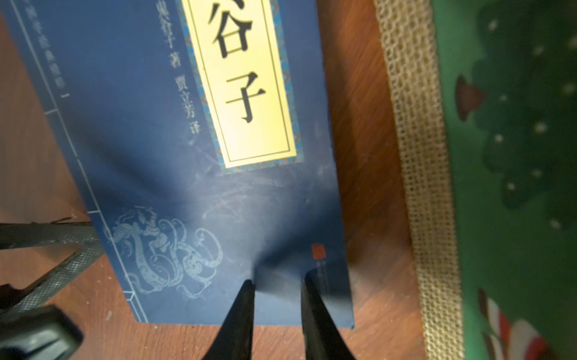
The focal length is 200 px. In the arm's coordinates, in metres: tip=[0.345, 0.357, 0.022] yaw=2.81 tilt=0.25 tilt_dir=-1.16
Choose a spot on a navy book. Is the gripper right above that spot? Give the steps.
Navy book: pixel (181, 91)
Going straight down, the gripper lands at: (284, 286)
Offset right in the image: about -0.044 m
Offset up in the image: about 0.083 m
Image right, in the arm's axes = (cos(yaw), sin(yaw)) = (cos(2.81), sin(2.81)) = (-0.946, 0.326)
Image up, in the arm's axes = (-sin(yaw), cos(yaw)) = (-0.326, -0.946)
Move = offset right * image right + offset up * image up = -0.044 * (-0.946, 0.326) + 0.083 * (-0.326, -0.946) = (0.015, -0.093) m
New position = tip + move = (0.345, 0.357) + (0.015, -0.093) = (0.360, 0.264) m
Distance to move = sqrt(0.015^2 + (-0.093)^2) = 0.094 m
Lined up (within 0.02 m)? 0.094 >= 0.02, so no
